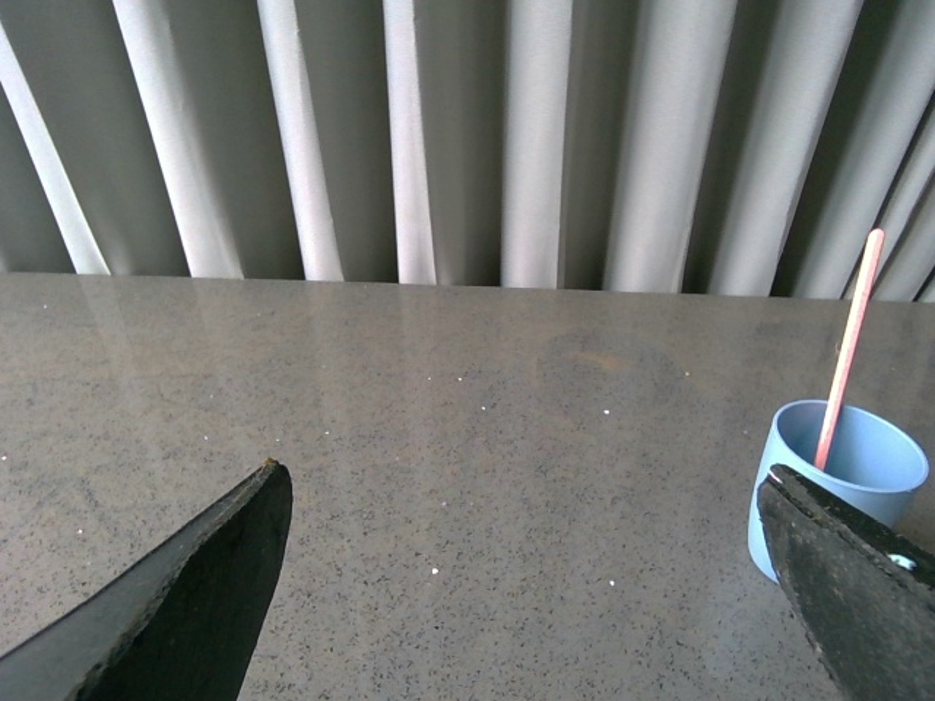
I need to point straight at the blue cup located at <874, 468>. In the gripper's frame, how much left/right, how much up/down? 9.4 inches right, 6.4 inches down
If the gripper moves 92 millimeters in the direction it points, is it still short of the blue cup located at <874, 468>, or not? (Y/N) Y
